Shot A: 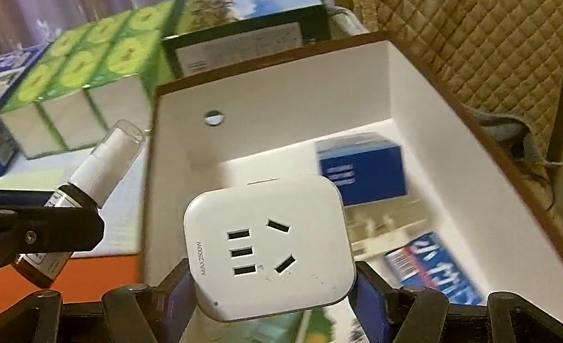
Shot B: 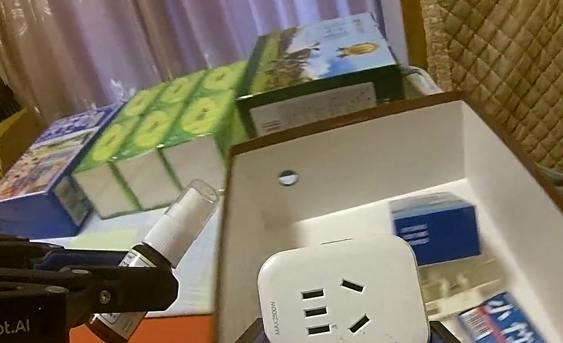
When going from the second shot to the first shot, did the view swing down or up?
Down
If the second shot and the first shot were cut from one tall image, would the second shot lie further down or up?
Up
